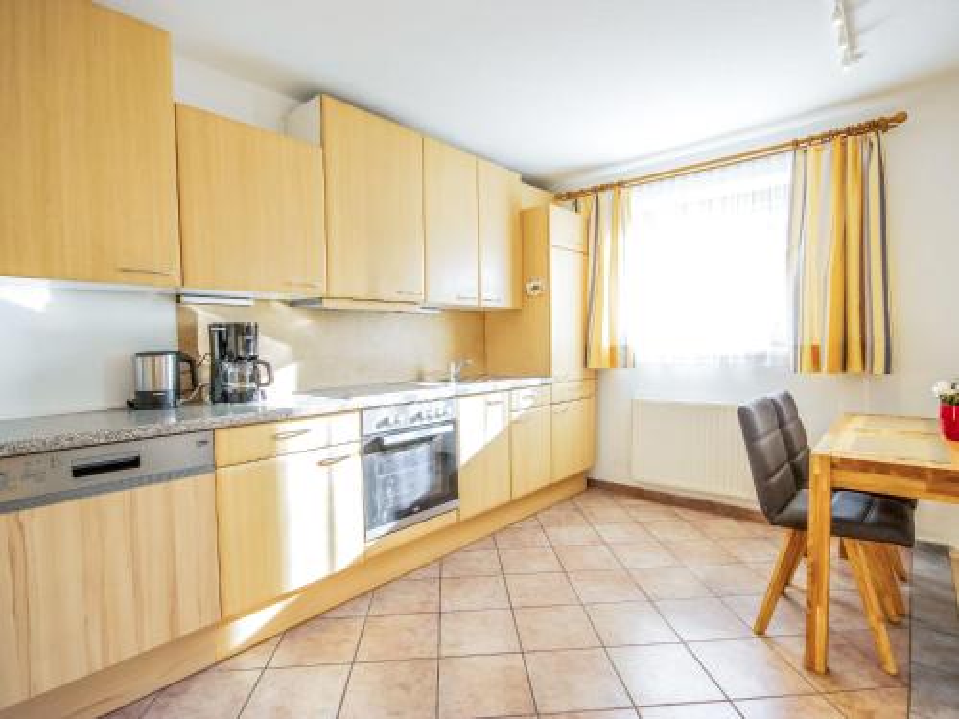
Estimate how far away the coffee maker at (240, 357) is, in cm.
211.1
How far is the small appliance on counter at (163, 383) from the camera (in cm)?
190.2
